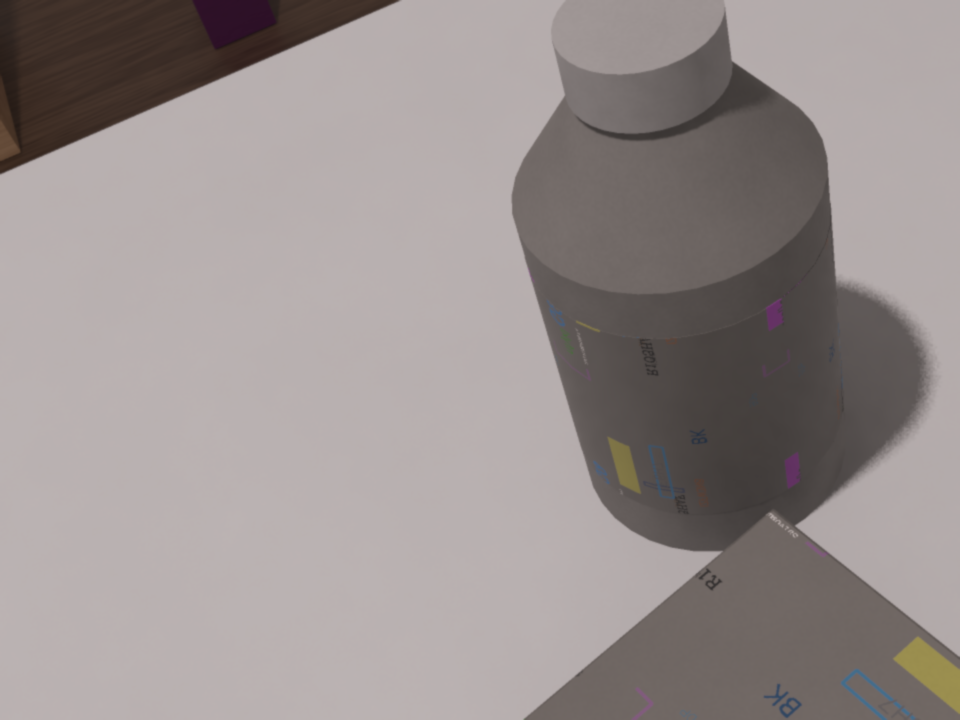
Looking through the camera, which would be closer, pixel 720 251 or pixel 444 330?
pixel 720 251

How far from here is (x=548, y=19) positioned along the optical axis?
1.499 ft

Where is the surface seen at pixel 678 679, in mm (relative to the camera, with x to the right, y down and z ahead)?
(37, 60, 268)

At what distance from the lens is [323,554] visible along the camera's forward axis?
341 millimetres

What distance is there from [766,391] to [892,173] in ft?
0.413

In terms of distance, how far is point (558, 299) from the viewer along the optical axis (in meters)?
0.271

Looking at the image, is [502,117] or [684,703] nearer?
[684,703]

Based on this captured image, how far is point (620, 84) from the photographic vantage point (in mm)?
238

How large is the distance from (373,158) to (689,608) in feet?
0.666

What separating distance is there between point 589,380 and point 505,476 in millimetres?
65

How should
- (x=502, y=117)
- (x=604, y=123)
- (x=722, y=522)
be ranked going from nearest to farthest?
(x=604, y=123) < (x=722, y=522) < (x=502, y=117)

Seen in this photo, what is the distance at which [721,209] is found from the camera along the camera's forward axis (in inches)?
9.86

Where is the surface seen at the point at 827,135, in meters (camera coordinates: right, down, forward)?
(0.096, -0.062, 0.393)

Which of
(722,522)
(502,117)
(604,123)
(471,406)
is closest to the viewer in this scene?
(604,123)

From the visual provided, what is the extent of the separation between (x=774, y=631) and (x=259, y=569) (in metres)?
0.130

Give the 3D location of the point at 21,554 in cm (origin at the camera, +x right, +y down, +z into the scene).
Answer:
(-11.6, 4.9, 36.3)

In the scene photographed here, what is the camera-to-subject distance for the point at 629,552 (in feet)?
1.055

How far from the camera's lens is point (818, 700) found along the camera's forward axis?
259 millimetres

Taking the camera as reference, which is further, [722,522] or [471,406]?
[471,406]

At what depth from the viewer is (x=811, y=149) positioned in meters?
0.263

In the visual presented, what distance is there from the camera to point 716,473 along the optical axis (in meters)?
0.294

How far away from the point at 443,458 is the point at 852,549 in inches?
3.95

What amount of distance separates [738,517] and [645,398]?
0.045m
